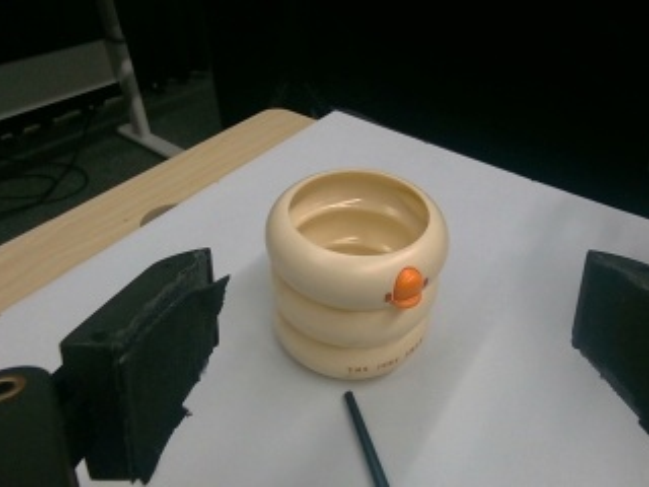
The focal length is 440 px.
Say the depth of point (623, 419).
a: 0.519 m b: 0.252 m
-> b
Find the distance between point (9, 390) and the camera.
a: 0.129 m b: 0.012 m c: 0.027 m d: 0.059 m
-> d
Give the depth of point (120, 147) relative to the camera.
a: 0.883 m b: 1.779 m c: 0.438 m
-> b
How far off is point (27, 242) from whoever took this picture?
a: 0.569 m b: 0.399 m
-> b
What is the distance between the camera and point (473, 360)?
a: 0.283 m b: 0.598 m
-> a
